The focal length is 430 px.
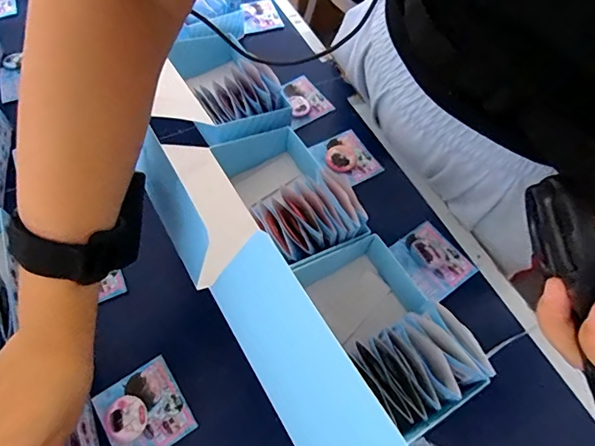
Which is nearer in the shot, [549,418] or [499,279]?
[549,418]

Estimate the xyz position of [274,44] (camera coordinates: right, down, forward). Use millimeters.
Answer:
(-35, -264, 622)

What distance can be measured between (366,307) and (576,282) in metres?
0.239

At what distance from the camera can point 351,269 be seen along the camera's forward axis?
45.4cm

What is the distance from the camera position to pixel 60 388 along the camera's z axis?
250mm

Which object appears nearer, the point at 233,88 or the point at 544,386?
the point at 544,386

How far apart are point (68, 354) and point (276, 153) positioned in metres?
0.312

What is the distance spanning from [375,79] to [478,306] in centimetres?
24.4

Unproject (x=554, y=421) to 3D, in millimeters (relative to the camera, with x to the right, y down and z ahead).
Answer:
(212, 164, 402)

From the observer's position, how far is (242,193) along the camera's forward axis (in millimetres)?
473

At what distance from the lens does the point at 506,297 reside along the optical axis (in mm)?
461

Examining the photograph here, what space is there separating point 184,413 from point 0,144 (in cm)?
35.4

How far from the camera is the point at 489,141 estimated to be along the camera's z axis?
1.265 feet

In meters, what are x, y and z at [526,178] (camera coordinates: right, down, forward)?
(0.194, -0.040, 0.393)

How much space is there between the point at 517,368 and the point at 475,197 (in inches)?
6.19

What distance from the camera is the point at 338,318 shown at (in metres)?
0.430

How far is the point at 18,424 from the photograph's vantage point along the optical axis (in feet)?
0.771

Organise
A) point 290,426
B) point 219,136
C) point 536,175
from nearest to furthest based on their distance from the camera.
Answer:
point 290,426, point 536,175, point 219,136

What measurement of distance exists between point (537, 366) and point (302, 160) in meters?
0.298

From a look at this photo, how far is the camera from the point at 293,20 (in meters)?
0.633

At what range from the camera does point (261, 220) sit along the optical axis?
1.324ft

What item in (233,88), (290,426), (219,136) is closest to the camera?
(290,426)

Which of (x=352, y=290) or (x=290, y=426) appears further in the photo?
(x=352, y=290)
